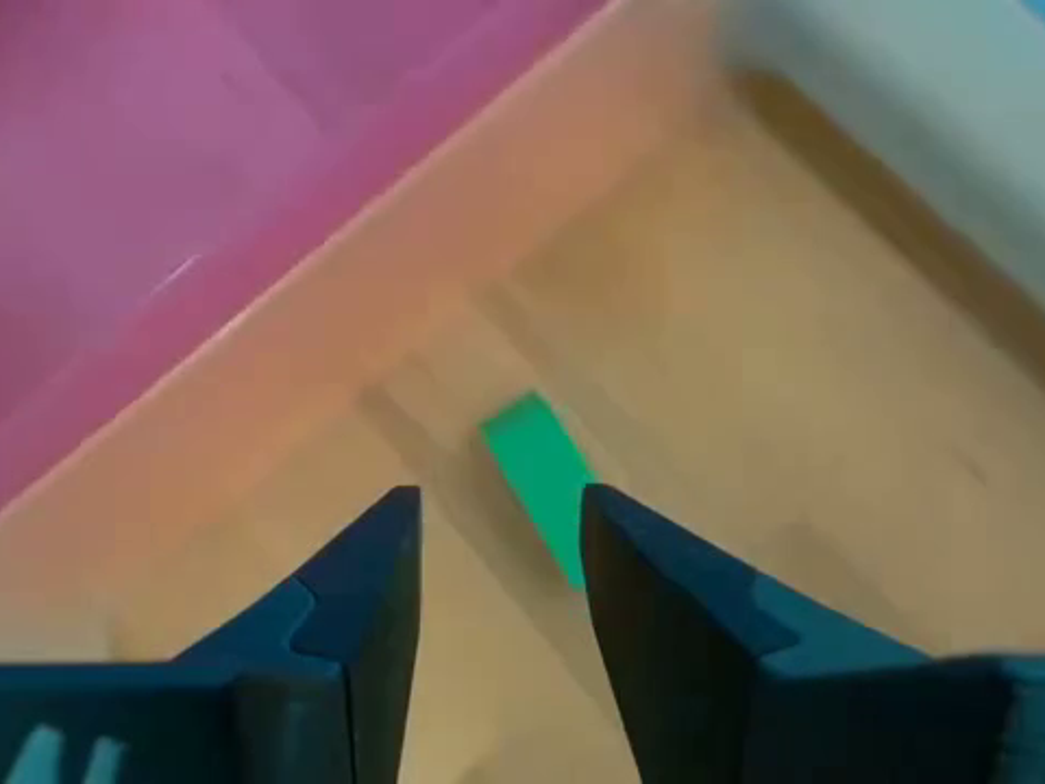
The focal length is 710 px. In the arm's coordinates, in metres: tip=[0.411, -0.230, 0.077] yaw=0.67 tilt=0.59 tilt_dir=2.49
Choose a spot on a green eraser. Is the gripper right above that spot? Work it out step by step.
Green eraser: at (536, 480)
Where the gripper would land: (530, 526)
Error right in the image ≈ 0.002 m
Error up in the image ≈ 0.011 m
Image right, in the arm's axes = (cos(yaw), sin(yaw)) = (cos(0.67), sin(0.67)) = (0.784, 0.621)
Image up, in the arm's axes = (-sin(yaw), cos(yaw)) = (-0.621, 0.784)
Move = error right · image right + error up · image up = 0.002 · (0.784, 0.621) + 0.011 · (-0.621, 0.784) = (-0.005, 0.010) m
New position = tip + move = (0.411, -0.230) + (-0.005, 0.010) = (0.406, -0.220) m
Distance to move = √((-0.005)² + 0.010²) = 0.011 m
Lined up (within 0.02 m)? 0.011 < 0.02, so yes
